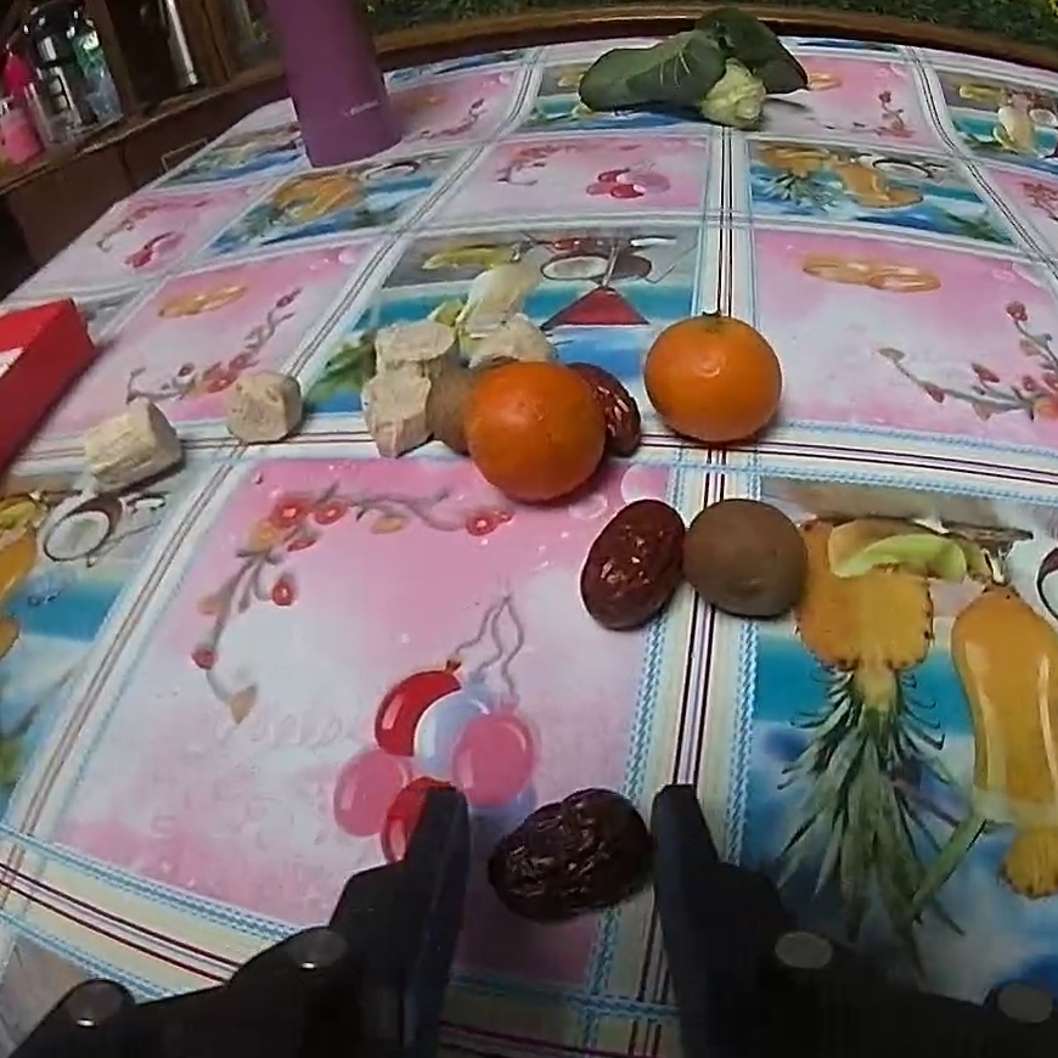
A gripper closing on one of the oranges needs an opening of about 3.3cm.
Relative to the camera, the oranges sit at a depth of 16.4cm.
From the viewpoint of this photo, the purple flask is 33.1cm away.
